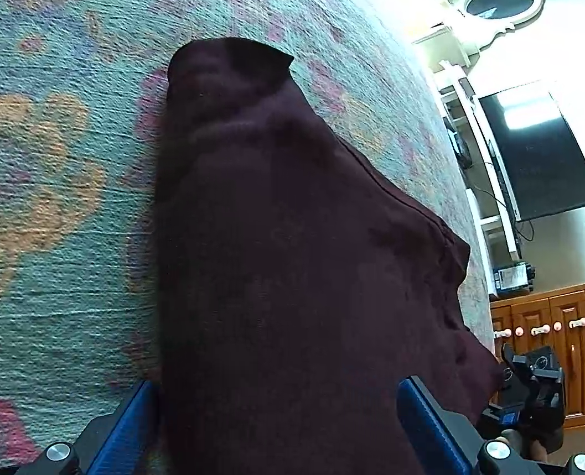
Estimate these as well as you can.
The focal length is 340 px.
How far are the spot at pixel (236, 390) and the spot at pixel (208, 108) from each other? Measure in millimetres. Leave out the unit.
113
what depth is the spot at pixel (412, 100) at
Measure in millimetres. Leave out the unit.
555
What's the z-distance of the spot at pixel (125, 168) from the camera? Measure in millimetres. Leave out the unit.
116
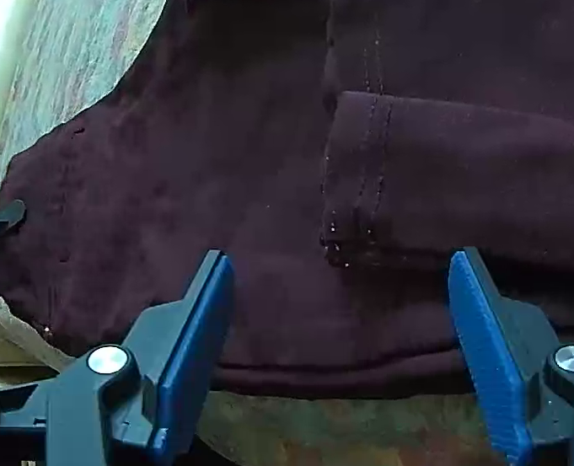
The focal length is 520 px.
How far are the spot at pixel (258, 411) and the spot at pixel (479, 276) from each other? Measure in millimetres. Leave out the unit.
160
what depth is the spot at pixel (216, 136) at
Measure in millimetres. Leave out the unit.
265
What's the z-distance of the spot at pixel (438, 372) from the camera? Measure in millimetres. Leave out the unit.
148
